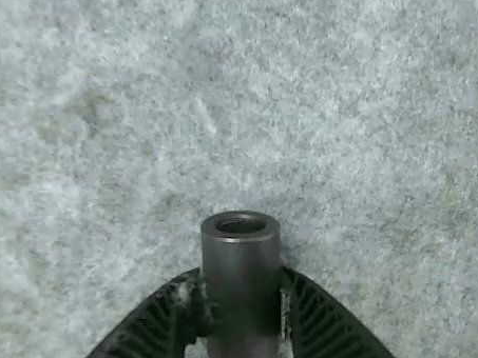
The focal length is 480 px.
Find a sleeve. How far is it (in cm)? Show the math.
Location: (242, 261)
Opposite edges: (206, 290), (280, 290)
Size in the image = 280 - 206 = 74 px
Actual size ~ 1.7 cm
Depth = focal length * actual size / size in the image = 480 * 1.7 / 74 = 11.0 cm
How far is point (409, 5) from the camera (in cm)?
12.9
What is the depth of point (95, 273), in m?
0.12
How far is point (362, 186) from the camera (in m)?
0.13
